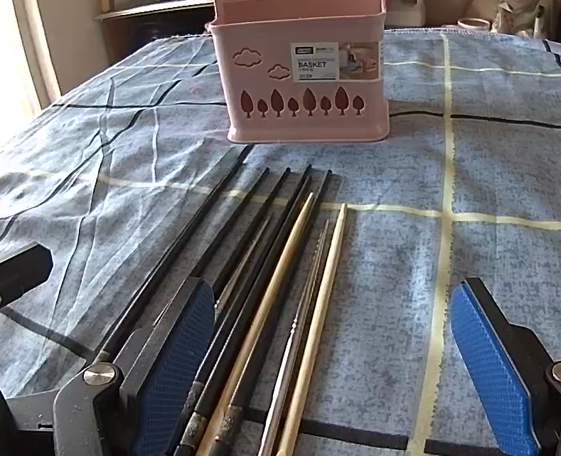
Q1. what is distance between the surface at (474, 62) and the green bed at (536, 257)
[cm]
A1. I can't find the green bed in this picture.

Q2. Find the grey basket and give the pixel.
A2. I don't see the grey basket anywhere in the frame.

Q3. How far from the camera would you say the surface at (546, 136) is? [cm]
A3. approx. 32.7cm

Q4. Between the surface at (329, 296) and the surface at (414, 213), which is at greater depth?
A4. the surface at (414, 213)

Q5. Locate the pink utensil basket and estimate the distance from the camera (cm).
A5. (308, 65), 33.9cm

